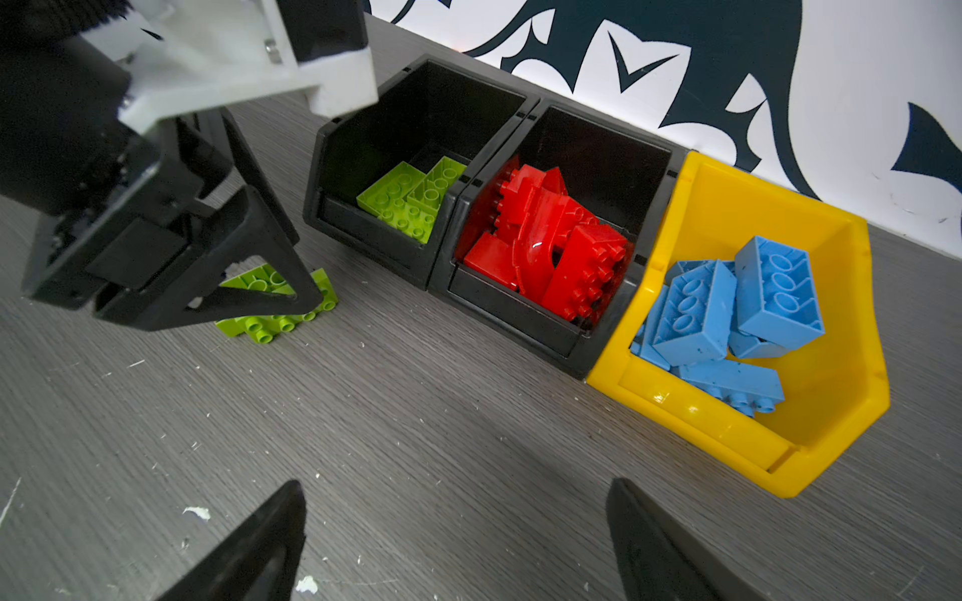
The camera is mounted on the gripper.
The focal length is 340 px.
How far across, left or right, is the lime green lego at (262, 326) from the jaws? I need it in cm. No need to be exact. From here, 15cm left.
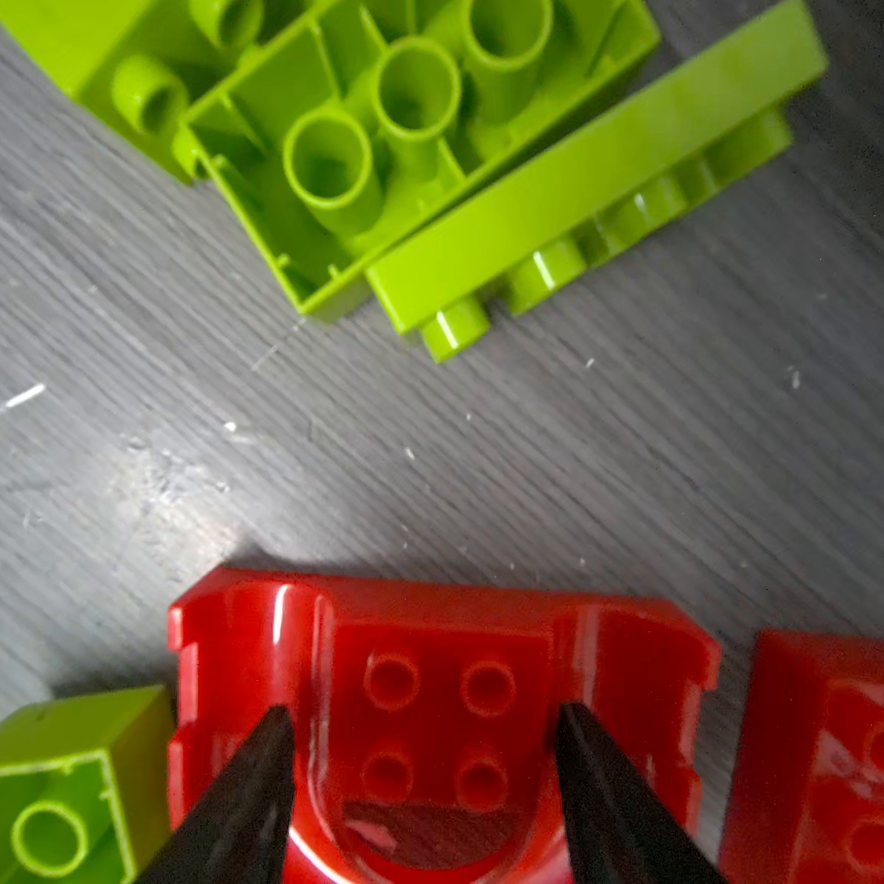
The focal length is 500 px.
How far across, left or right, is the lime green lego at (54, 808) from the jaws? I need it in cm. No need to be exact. From here, 7cm left.
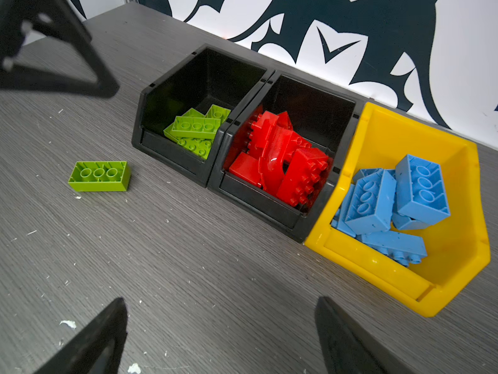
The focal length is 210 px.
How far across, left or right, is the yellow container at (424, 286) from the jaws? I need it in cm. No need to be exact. From here, 17cm right.
